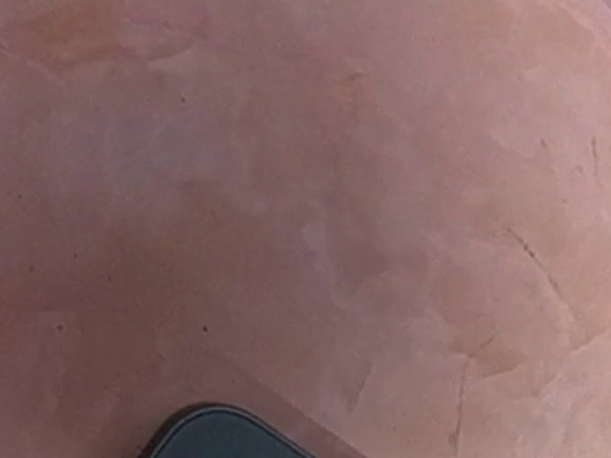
* **the spot at (495,336) camera range (millimetres):** 144
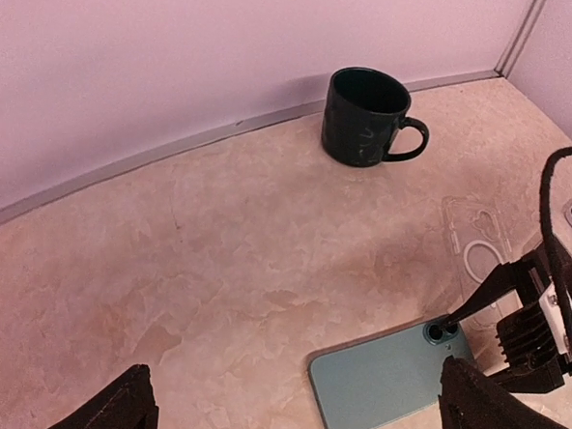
* **the spot at (36,58) camera range (millimetres):** 233
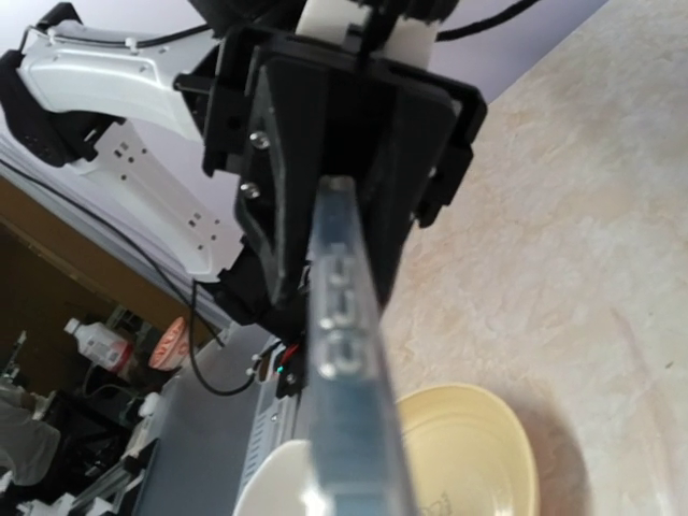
* **the spot at (228,407) camera range (millimetres):** 726
